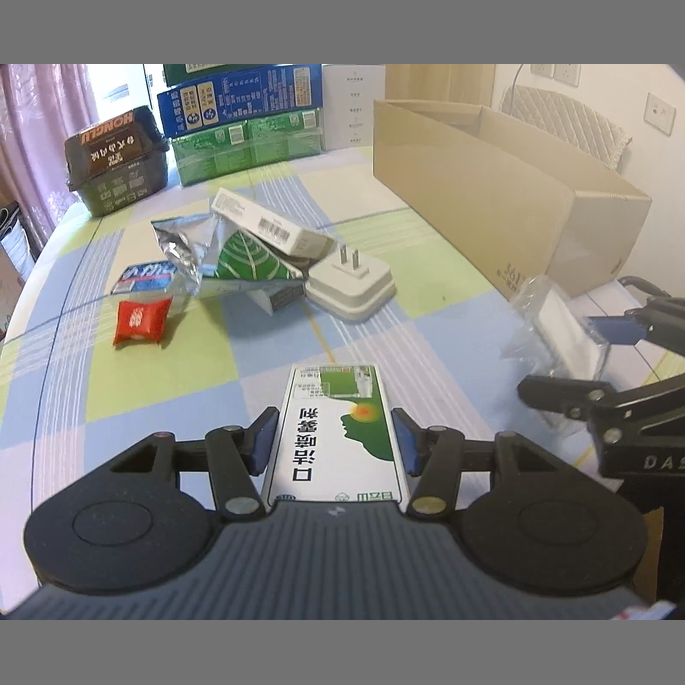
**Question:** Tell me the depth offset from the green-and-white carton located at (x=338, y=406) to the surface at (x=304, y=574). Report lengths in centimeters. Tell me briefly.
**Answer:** About -9.6cm.

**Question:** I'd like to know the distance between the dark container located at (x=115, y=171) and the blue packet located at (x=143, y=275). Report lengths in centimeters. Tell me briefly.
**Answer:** About 30.0cm apart.

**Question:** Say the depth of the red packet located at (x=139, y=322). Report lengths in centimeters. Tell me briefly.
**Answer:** About 24.4cm.

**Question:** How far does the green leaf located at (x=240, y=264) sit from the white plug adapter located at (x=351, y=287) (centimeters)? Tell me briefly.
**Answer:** It comes to 8.8cm.

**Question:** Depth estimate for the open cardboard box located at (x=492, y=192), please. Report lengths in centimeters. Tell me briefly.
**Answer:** It's roughly 24.2cm from the lens.

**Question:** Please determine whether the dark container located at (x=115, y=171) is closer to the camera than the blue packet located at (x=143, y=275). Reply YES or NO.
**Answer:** NO

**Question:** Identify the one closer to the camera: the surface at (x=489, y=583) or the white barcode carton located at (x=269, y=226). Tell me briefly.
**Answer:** The nearer one is the surface at (x=489, y=583).

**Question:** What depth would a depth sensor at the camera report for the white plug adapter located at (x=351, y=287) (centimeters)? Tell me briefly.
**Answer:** It's 25.2cm away.

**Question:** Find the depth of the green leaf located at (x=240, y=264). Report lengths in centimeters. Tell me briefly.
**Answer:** I'd estimate 22.5cm.

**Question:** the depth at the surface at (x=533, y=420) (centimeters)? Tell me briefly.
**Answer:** Roughly 19.7cm.

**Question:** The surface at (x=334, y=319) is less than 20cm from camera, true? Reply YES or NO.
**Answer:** NO

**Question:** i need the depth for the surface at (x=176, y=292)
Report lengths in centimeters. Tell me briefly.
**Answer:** It's about 27.6cm away.

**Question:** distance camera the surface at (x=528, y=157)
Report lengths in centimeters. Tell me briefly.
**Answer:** Somewhere near 36.8cm.

